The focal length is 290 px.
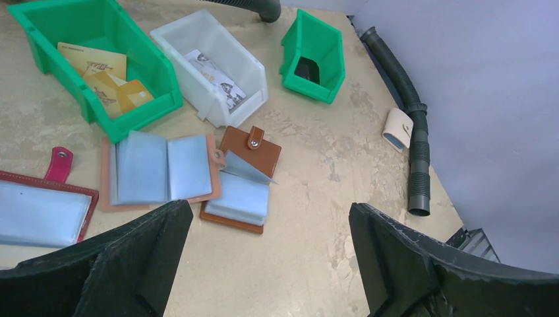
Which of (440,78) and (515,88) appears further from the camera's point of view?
(440,78)

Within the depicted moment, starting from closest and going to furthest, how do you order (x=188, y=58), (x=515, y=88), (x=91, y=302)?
(x=91, y=302)
(x=188, y=58)
(x=515, y=88)

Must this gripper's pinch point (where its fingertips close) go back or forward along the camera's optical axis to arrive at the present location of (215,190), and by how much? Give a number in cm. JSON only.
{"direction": "forward", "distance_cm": 26.4}

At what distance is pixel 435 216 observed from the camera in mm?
702

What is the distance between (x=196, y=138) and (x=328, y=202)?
276 millimetres

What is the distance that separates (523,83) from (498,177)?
0.230 m

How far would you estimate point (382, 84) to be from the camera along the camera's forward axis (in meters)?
0.818

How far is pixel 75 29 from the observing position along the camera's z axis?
1.319 ft

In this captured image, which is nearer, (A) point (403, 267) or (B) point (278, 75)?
(A) point (403, 267)

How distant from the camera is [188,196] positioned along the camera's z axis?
400mm

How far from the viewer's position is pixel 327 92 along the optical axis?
2.000 feet

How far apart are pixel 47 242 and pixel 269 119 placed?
383 mm

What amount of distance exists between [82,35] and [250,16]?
0.353 m

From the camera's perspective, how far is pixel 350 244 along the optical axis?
21.20 inches

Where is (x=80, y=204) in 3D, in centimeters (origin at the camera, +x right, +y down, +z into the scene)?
(-24.8, 5.4, 34.4)

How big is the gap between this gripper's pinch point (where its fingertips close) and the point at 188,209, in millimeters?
42

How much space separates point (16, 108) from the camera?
0.360 meters

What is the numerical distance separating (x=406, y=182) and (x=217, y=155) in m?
0.496

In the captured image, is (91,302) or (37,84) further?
(37,84)

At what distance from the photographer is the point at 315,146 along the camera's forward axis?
59.3 cm

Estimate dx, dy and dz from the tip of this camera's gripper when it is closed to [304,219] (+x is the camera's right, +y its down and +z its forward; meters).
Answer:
(0.046, 0.082, 0.362)

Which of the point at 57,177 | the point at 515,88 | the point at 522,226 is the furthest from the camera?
the point at 522,226

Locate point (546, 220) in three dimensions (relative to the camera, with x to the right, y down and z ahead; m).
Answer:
(0.616, 0.143, 0.659)

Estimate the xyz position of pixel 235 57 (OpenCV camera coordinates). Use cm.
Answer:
(-8.7, -18.3, 51.1)

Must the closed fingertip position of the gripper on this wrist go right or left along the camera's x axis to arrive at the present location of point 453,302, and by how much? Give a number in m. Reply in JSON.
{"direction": "right", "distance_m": 0.044}

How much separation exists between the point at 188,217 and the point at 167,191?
27.8 cm

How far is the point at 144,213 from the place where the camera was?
1.272 ft
